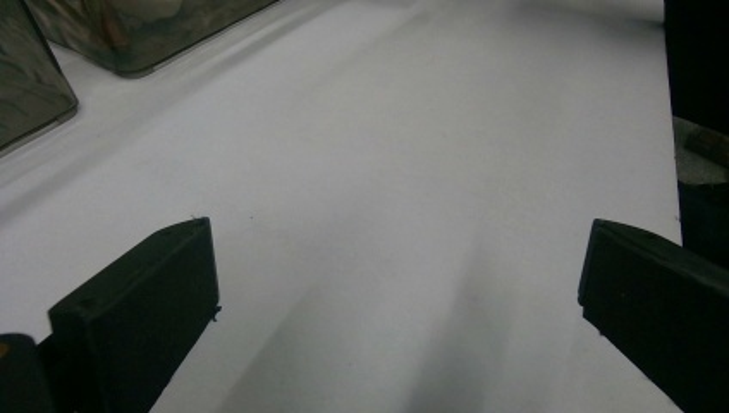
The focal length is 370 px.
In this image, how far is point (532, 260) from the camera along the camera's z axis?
0.500ft

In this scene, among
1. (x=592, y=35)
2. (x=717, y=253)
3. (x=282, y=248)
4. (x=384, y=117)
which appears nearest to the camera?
(x=282, y=248)

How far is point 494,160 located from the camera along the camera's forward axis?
188 mm

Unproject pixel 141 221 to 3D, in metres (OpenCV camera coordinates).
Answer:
(-0.084, 0.006, 0.141)

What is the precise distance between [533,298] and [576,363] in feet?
0.083

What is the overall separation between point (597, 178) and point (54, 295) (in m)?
0.235

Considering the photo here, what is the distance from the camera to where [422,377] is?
118mm

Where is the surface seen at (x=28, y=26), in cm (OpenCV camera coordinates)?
(-12.8, -6.8, 14.1)

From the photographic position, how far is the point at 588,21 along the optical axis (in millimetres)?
318

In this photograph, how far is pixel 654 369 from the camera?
0.068m

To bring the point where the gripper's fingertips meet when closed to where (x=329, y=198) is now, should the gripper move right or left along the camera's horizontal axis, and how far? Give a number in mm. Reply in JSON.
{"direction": "left", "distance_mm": 25}

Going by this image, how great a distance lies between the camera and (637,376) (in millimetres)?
128

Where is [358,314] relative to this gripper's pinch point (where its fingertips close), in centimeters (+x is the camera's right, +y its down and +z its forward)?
(-1.2, 3.0, 1.5)

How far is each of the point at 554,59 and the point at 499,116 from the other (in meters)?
0.096

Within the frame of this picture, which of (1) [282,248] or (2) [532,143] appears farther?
(2) [532,143]

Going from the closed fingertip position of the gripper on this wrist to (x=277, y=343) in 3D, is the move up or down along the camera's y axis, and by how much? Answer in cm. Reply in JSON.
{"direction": "down", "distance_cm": 3.6}

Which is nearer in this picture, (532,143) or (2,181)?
(2,181)

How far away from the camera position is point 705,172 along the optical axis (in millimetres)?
1075

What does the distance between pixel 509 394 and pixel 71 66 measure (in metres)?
0.251

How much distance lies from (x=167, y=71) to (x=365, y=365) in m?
0.182

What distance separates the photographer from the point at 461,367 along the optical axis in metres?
0.122

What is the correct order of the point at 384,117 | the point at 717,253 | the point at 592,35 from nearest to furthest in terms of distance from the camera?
the point at 384,117 → the point at 717,253 → the point at 592,35

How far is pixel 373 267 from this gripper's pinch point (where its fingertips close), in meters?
0.032

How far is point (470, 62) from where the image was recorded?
0.248 metres

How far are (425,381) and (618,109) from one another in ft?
0.711

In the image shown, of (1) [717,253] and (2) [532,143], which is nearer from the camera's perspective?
(2) [532,143]

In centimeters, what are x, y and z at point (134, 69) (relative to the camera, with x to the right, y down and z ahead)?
(-11.7, -7.0, 18.9)
